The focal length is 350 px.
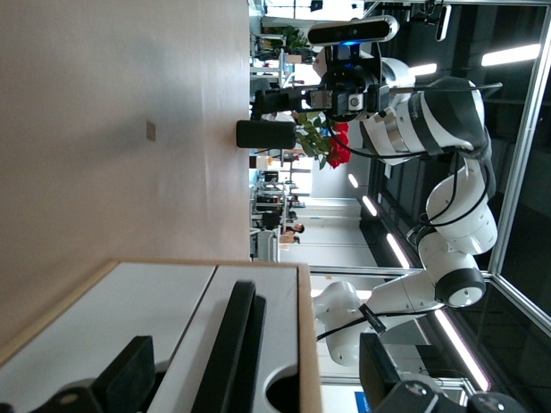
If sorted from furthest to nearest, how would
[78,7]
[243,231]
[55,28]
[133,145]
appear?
1. [243,231]
2. [133,145]
3. [78,7]
4. [55,28]

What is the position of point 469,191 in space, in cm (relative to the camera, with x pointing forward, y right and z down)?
(60.0, 34.1, -2.7)

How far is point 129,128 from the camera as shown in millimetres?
399

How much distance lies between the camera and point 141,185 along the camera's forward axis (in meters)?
0.44

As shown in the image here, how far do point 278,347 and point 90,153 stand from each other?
244 millimetres

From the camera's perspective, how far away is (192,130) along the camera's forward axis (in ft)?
2.13

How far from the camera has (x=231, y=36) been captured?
3.380ft

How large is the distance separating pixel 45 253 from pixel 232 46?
94.5 cm

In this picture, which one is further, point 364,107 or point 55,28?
point 364,107

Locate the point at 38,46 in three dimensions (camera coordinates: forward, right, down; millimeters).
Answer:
(255, -173, -117)

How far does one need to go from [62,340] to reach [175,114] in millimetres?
396

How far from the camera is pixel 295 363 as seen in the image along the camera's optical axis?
215mm

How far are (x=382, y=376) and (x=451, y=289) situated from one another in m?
0.63

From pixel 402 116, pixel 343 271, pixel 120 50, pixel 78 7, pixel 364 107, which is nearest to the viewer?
pixel 78 7

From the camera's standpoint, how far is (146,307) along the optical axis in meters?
0.28

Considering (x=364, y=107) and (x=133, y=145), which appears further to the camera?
(x=364, y=107)

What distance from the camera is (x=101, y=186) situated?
344 millimetres

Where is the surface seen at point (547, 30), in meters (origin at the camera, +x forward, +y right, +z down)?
(1.330, 1.059, -0.684)

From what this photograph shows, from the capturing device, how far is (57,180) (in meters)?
0.28

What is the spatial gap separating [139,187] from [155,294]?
0.590ft

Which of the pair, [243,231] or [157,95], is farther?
[243,231]

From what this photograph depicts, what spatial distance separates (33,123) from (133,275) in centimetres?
15.4

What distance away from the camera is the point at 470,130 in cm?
51.6
